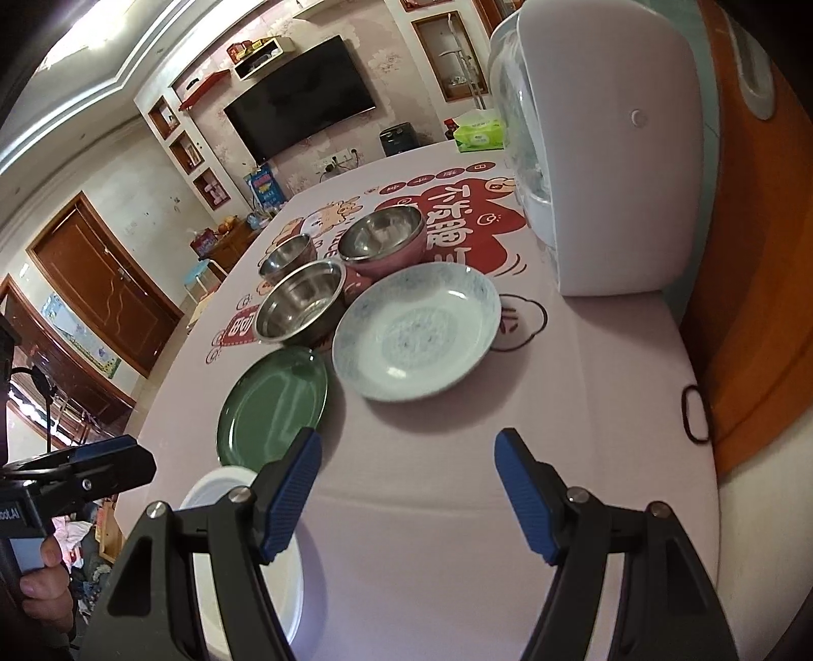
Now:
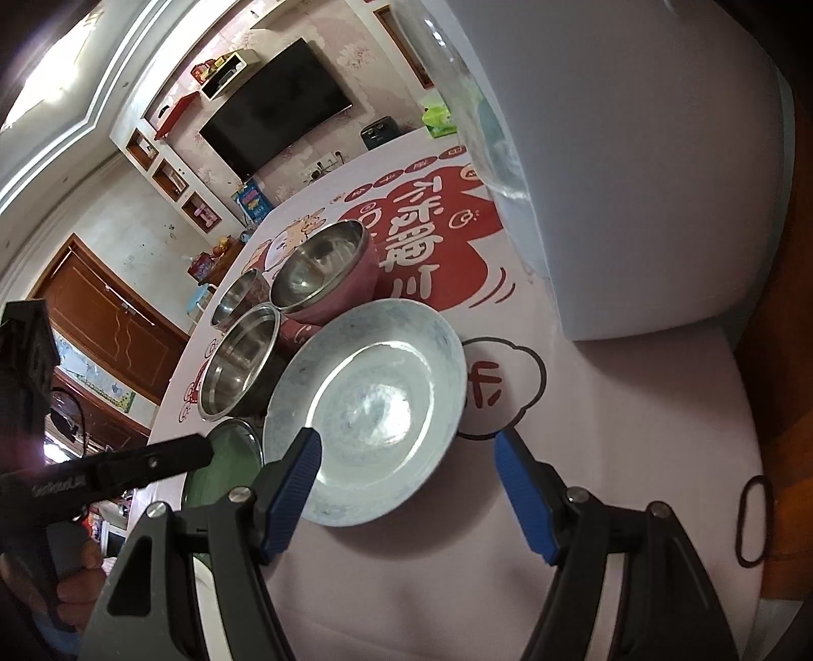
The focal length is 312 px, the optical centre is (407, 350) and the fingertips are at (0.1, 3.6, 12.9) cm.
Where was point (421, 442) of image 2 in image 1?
[461, 353]
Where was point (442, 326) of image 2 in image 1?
[481, 280]
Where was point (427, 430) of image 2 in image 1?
[466, 346]
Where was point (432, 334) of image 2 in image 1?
[471, 286]
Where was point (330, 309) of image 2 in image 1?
[388, 266]
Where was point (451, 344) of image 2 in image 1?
[487, 292]
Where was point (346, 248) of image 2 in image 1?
[401, 225]
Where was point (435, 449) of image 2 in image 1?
[472, 357]
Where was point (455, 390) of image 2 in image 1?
[490, 317]
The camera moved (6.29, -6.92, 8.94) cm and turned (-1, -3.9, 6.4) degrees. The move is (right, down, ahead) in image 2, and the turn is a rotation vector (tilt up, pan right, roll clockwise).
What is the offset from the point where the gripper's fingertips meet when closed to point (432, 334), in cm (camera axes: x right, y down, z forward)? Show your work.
Match in image 1: (471, 286)
Lens distortion: small
With the camera's turn undone = (471, 286) rotated by (1, 3.9, -6.4) degrees = (486, 271)
Disparity in y = 271 - 334 = -63 px
Pixels from centre = 271 - 350 = -79 px
Depth = (focal length × move down - pixels from centre × move ahead) / disparity = (312 × (-6.92) - (-79) × 8.94) / (-63) = (-2159.04 - (-706.26)) / (-63) = -1452.78 / (-63) = 23.1 cm
Right of the camera = (x - centre x) × depth / focal length = (432 - 407) × 23.1 / 312 = 1.9 cm
Down from the camera = (y - centre y) × depth / focal length = (334 - 350) × 23.1 / 312 = -1.2 cm
From the fingertips = (right, down, depth) - fingertips = (1.9, -1.2, 23.1) - (0.1, 3.6, 12.9) = (1.8, -4.8, 10.2) cm
Between the fingers? no
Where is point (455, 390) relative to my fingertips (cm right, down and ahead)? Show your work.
Match in image 1: (490, 317)
Lens distortion: small
With the camera's turn undone = (490, 317) rotated by (1, 3.9, -6.4) degrees = (509, 300)
Disparity in y = 300 - 390 = -90 px
Pixels from centre = 300 - 350 = -50 px
Depth = (focal length × move down - pixels from centre × move ahead) / disparity = (312 × (-6.92) - (-50) × 8.94) / (-90) = (-2159.04 - (-447)) / (-90) = -1712.04 / (-90) = 19.0 cm
Right of the camera = (x - centre x) × depth / focal length = (455 - 407) × 19.0 / 312 = 2.9 cm
Down from the camera = (y - centre y) × depth / focal length = (390 - 350) × 19.0 / 312 = 2.4 cm
From the fingertips = (right, down, depth) - fingertips = (2.9, 2.4, 19.0) - (0.1, 3.6, 12.9) = (2.8, -1.2, 6.1) cm
Between the fingers? no
